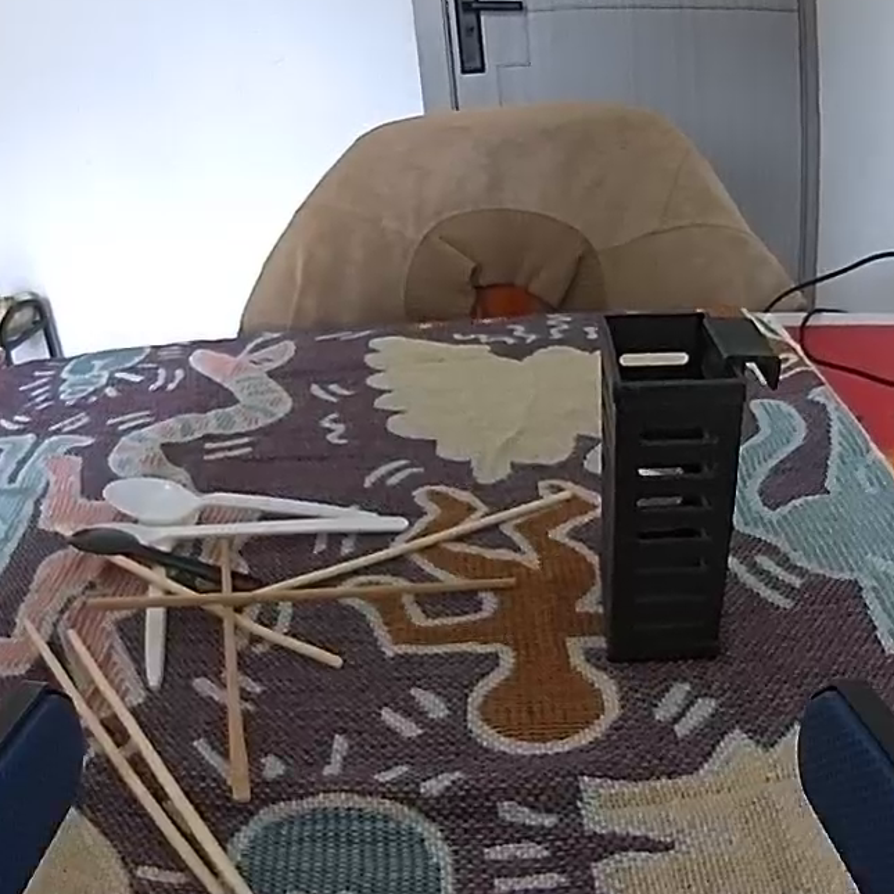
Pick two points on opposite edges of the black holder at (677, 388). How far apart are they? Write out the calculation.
Real size ≈ 14.1 cm
Edge pixels: (690, 313), (690, 657)
Apparent size = 657 - 313 = 344 px
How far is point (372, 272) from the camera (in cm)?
88.4
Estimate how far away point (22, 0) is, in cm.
165.9
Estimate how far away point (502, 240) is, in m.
0.869
